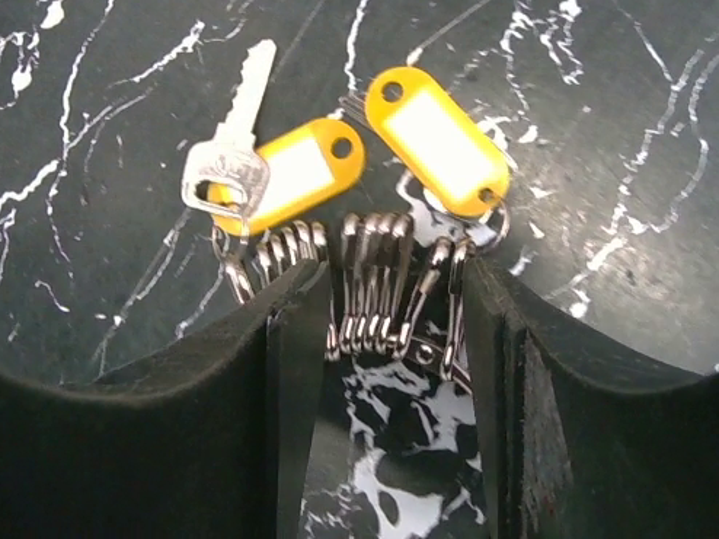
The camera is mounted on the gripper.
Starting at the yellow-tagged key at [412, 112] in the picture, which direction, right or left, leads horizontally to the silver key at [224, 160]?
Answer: left
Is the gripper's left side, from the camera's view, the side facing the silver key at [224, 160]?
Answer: yes
